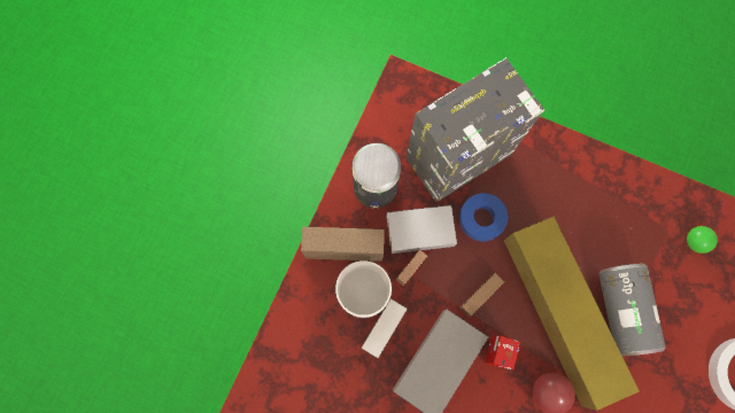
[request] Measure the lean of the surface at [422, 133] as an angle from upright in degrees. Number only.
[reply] 1
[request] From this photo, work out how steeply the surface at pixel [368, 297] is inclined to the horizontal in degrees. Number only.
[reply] 0
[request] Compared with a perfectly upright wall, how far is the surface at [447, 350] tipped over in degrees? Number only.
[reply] 90
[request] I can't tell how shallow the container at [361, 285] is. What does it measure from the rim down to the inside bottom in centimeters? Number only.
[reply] 5.5
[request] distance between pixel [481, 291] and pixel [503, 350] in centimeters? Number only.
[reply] 9.3
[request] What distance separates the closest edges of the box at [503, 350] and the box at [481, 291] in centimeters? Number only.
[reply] 4.3
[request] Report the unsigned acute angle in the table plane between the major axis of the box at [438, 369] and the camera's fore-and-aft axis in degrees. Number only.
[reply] 33
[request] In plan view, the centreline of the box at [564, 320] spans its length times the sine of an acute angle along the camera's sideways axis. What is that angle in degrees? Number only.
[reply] 23
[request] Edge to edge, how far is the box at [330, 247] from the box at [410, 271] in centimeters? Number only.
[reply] 3.4
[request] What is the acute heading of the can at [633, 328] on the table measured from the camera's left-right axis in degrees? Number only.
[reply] 83
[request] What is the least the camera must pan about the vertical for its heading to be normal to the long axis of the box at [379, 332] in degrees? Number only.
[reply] 59
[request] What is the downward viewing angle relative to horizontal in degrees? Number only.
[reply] 77
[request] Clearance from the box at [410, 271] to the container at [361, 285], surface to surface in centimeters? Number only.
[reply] 1.3
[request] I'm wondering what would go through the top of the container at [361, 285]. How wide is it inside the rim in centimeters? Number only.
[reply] 7.3
